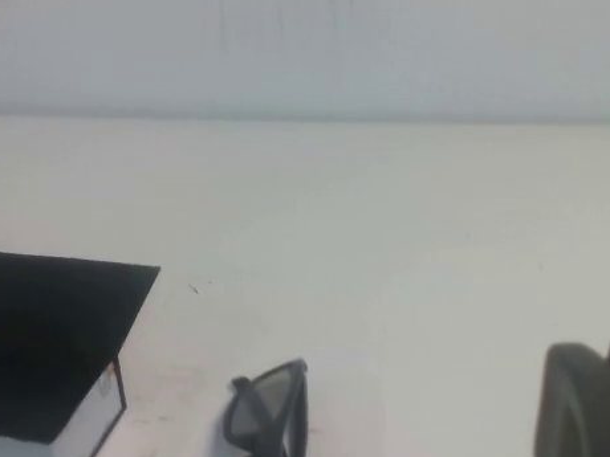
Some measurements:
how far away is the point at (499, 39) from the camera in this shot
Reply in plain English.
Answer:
The range from the camera to the point at (499, 39) is 0.698 metres.
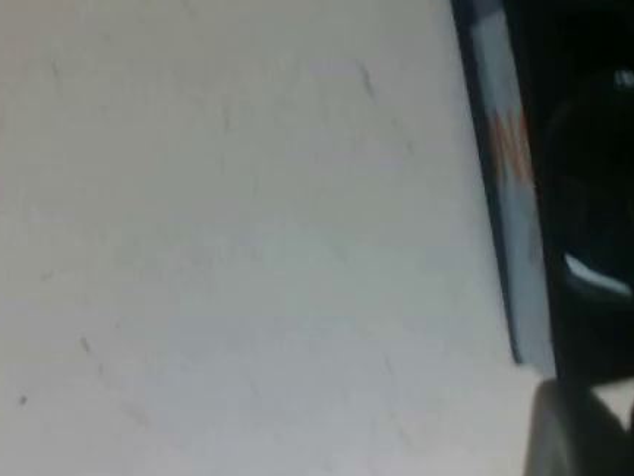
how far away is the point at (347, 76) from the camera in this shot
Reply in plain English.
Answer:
The range from the camera to the point at (347, 76) is 0.252 metres.
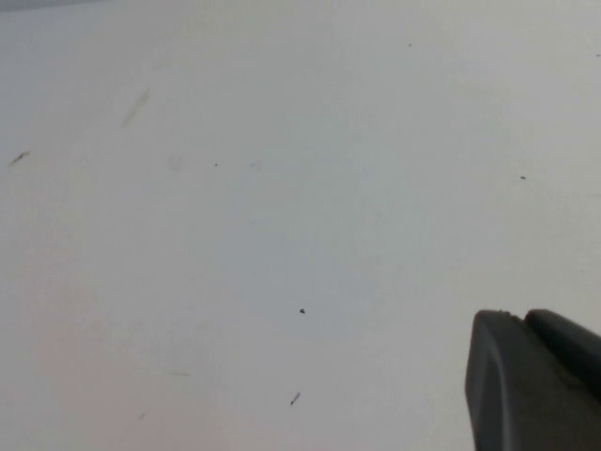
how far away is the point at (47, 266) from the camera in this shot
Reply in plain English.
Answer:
The range from the camera to the point at (47, 266) is 0.311 metres.
